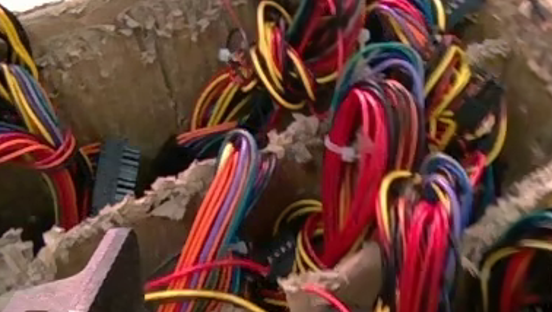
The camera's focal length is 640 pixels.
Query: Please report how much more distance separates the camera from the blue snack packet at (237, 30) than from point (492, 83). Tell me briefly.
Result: There isn't a blue snack packet in this view.
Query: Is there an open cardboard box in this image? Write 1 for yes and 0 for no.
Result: 1
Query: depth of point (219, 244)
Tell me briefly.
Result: 22.0 centimeters or so.
